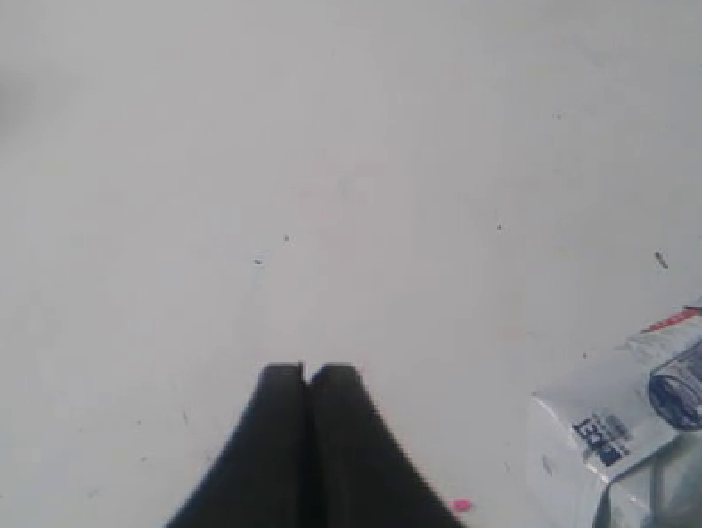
distance from camera to the surface at (314,272) = 31.7 cm.
camera depth of the surface at (364,145) = 36.7 cm.
distance between the surface at (364,145) and the surface at (314,272) = 7.5 cm.
spatial distance the surface at (522,423) to the surface at (563,363) = 2.6 cm.
the surface at (294,300) / the surface at (63,311) distance = 8.6 cm.
